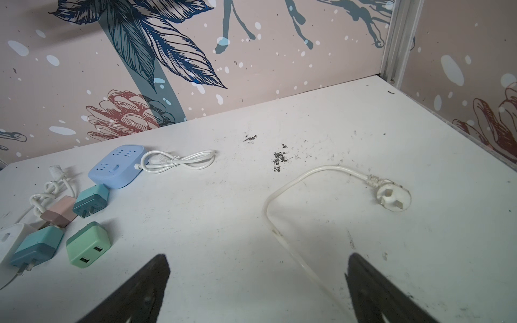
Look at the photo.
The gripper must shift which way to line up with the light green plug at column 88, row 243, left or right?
Left

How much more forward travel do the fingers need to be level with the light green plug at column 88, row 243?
11.7 cm

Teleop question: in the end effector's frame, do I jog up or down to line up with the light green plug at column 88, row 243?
Down

